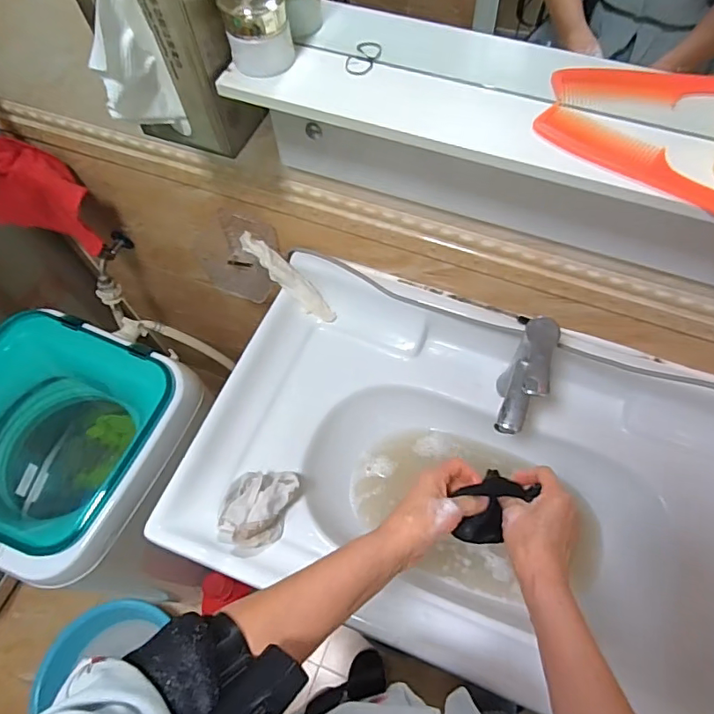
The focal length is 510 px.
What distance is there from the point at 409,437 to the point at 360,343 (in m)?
0.177

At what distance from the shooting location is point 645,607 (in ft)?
2.203

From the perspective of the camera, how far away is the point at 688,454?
0.713 meters

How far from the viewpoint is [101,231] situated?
3.541 ft

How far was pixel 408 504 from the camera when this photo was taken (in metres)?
0.449

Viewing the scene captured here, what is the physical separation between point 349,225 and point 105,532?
23.21 inches

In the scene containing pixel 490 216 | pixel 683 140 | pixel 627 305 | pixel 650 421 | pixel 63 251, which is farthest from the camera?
pixel 63 251

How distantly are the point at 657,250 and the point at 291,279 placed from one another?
1.812 ft

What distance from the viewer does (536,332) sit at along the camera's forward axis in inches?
24.66

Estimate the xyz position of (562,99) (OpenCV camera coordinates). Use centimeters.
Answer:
(19.3, -24.1, 47.0)

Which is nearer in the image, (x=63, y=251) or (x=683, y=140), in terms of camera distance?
(x=683, y=140)

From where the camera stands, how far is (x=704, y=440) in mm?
711

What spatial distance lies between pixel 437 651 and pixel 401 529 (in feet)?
1.002

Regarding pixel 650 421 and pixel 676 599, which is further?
pixel 650 421

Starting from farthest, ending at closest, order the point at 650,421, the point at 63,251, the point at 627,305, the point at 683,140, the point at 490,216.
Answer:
the point at 63,251, the point at 490,216, the point at 650,421, the point at 627,305, the point at 683,140

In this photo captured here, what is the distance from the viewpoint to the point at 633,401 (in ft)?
2.451

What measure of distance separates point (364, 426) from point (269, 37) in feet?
1.806

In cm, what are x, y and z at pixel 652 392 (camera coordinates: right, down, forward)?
(44.1, 5.2, 73.7)

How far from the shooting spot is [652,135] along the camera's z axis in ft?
1.446

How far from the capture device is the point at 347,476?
815 mm

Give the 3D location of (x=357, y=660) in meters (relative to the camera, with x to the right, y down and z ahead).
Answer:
(0.005, 0.742, 1.233)

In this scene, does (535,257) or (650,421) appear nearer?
(535,257)

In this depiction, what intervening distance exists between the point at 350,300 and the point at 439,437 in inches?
10.75
